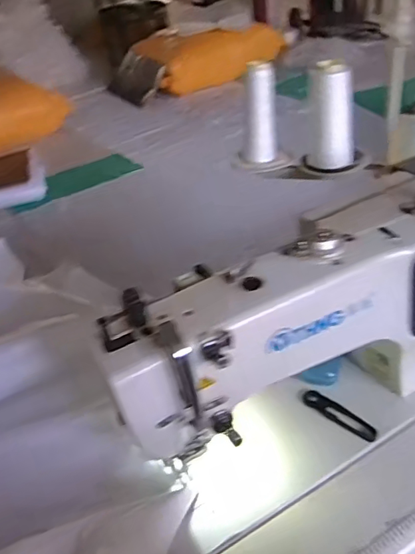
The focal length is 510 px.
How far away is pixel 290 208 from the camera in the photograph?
2470 millimetres

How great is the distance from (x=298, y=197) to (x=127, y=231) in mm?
899

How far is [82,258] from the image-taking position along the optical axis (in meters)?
2.500

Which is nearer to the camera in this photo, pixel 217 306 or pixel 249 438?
pixel 217 306

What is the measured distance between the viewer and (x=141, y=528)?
46.0 centimetres

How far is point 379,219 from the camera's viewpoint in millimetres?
529

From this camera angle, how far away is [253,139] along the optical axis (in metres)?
0.975

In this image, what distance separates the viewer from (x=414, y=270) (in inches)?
19.33

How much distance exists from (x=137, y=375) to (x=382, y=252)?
260 millimetres

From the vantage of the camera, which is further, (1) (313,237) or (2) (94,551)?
(1) (313,237)

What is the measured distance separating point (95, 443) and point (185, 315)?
32.8 cm

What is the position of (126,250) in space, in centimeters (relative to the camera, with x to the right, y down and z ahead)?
(-39.4, -12.7, 256.4)

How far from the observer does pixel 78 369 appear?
695mm

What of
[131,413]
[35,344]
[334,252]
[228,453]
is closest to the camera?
[131,413]

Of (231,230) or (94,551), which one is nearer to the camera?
(94,551)

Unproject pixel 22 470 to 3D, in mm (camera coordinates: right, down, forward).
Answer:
(-223, 235, 620)

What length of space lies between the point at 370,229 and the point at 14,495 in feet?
1.667

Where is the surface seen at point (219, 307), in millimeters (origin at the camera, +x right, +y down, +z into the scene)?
(11, 27, 445)

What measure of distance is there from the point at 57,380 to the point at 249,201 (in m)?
1.974

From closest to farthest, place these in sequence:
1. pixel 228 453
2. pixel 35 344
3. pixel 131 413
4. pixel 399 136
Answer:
pixel 131 413 < pixel 228 453 < pixel 35 344 < pixel 399 136

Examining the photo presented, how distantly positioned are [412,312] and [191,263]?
86.04 inches

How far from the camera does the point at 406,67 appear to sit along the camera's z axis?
2.699 ft

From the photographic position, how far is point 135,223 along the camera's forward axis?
9.084 ft
